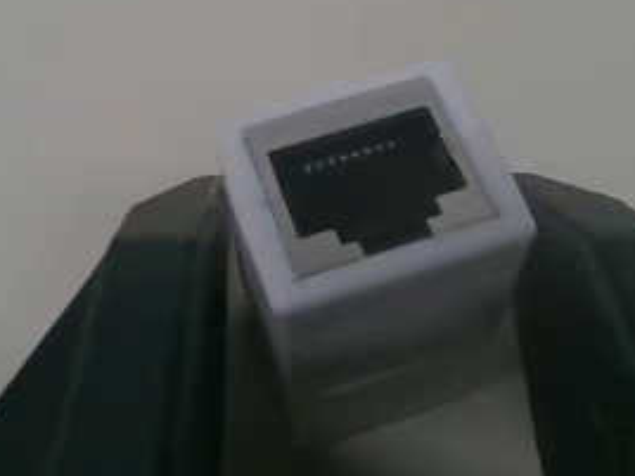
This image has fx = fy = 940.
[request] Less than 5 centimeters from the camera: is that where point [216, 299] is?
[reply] no
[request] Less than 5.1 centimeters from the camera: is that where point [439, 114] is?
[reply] no
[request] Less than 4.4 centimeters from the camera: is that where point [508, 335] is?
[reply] no
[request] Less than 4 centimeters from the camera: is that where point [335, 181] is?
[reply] no
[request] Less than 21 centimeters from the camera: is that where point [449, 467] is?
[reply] yes
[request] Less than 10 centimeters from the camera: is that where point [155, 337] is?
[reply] yes
